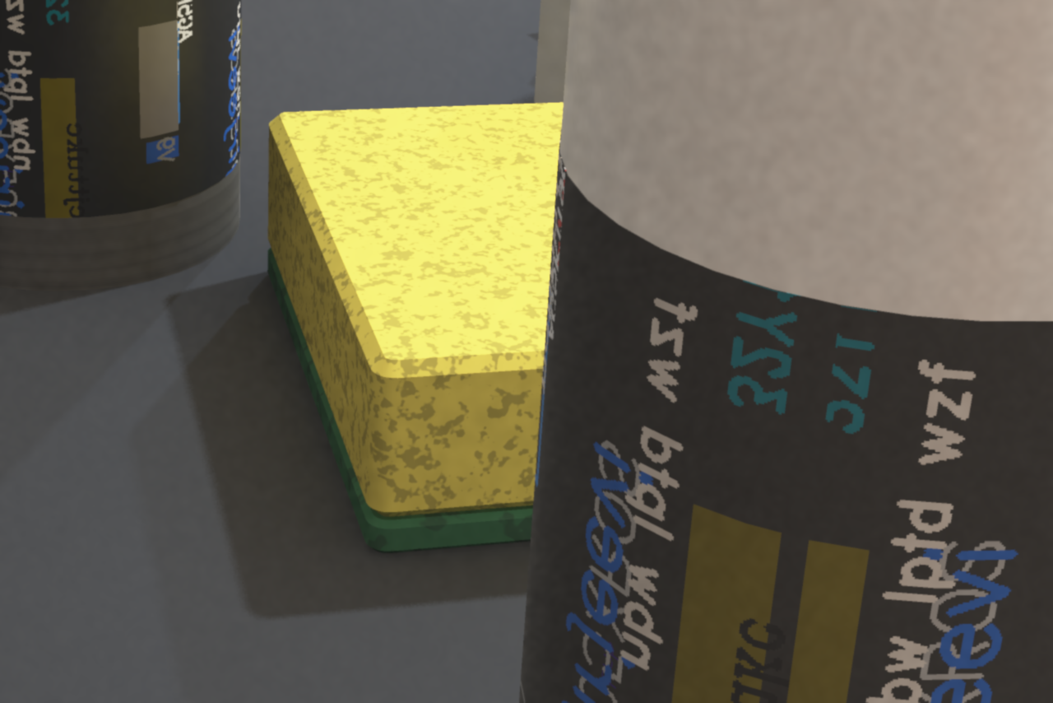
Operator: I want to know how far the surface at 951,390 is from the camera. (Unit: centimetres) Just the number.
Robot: 16.9
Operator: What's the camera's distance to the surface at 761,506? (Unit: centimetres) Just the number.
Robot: 17.7
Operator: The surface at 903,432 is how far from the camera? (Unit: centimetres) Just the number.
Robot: 17.1
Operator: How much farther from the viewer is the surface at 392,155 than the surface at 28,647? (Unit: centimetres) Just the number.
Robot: 8.6
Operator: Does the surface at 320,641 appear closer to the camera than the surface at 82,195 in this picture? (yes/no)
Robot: yes
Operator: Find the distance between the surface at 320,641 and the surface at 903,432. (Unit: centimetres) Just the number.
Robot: 16.9
